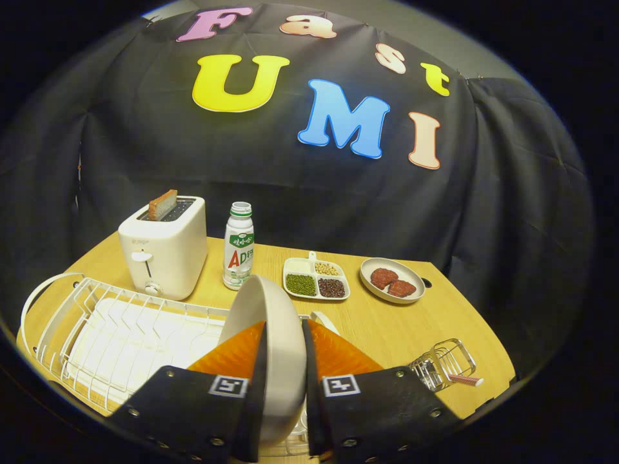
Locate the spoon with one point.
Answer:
[465,380]

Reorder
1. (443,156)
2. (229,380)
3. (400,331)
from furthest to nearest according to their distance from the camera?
(443,156)
(400,331)
(229,380)

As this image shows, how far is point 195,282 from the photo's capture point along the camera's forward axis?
0.352 m

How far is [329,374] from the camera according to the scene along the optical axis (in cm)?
7.1

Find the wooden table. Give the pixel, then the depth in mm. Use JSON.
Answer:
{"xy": [387, 328], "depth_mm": 372}

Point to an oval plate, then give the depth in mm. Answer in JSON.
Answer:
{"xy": [379, 292], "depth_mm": 462}

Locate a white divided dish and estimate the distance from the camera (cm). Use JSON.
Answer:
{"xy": [315, 278], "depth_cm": 48.6}

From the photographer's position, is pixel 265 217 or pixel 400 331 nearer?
pixel 400 331

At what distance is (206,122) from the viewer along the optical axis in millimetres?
537

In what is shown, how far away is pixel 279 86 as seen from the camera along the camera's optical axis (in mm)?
561

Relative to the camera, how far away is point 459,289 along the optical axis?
0.830 metres

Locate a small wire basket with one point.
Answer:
(442, 364)

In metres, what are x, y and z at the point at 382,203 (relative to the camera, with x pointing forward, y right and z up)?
(0.816, 0.298, 0.131)

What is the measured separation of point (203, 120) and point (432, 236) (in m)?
1.103

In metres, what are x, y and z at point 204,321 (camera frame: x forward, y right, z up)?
(0.288, -0.170, -0.169)

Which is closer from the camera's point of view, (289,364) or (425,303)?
(289,364)

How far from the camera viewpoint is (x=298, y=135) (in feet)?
2.116

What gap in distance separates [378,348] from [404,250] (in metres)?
0.684

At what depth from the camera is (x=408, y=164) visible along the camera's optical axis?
78.6 centimetres

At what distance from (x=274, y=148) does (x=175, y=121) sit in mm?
362

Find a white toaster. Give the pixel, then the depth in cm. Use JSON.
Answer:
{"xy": [164, 249], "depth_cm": 25.7}

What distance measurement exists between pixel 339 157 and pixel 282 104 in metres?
0.297

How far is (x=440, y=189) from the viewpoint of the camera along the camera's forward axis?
83.5cm
